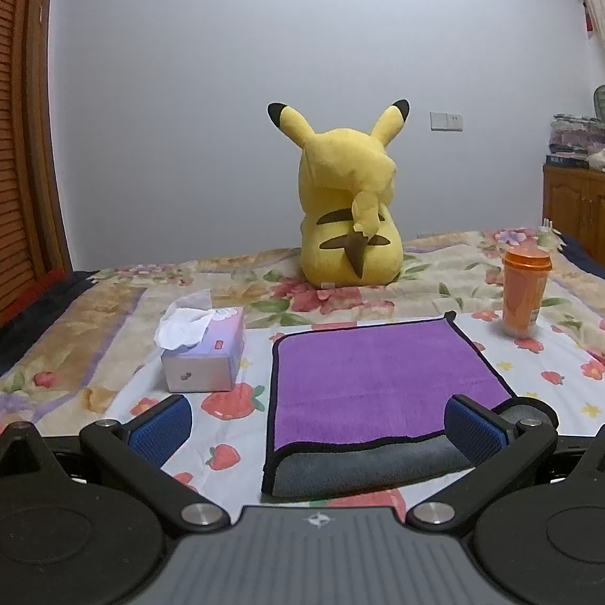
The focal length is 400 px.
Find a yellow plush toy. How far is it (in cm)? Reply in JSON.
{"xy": [350, 238], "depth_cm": 81.3}
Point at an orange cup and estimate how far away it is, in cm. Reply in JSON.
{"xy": [527, 264], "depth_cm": 53.4}
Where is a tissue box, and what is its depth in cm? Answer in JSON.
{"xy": [210, 366], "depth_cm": 48.0}
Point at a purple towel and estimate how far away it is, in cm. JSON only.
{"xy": [347, 390], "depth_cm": 47.9}
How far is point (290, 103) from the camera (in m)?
1.638
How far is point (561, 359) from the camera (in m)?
0.510
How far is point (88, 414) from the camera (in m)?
0.461
